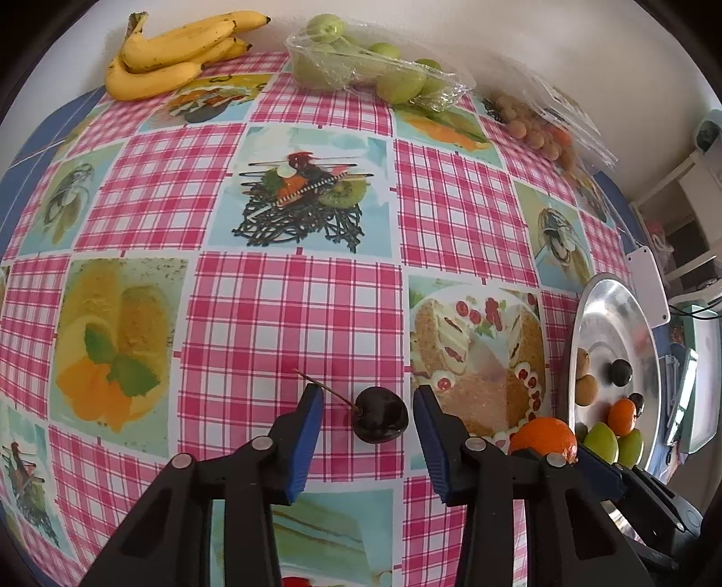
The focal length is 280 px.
Query: How far into the scene is the dark cherry seen at x=380, y=420, counting from the camera? (Unit: meters)
Result: approximately 0.124 m
Query: Guess how far the point at x=128, y=306 is from the lens. (Unit: meters)
Result: approximately 0.122 m
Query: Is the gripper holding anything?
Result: No, its fingers are open around a dark cherry but don't appear to be gripping it.
Query: I'm trying to figure out if the point at x=506, y=366 or the mandarin seen at x=544, y=440 is closer to the camera. Which?
Result: the mandarin seen at x=544, y=440
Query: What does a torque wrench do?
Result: It tightens a bolt or nut to a set amount of torque.
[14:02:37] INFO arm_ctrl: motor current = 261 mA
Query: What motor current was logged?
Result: The logged motor current was 261 mA.
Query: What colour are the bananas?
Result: Yellow
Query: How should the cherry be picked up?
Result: Close the fingers slowly and squeeze lightly so the soft fruit isn't crushed.
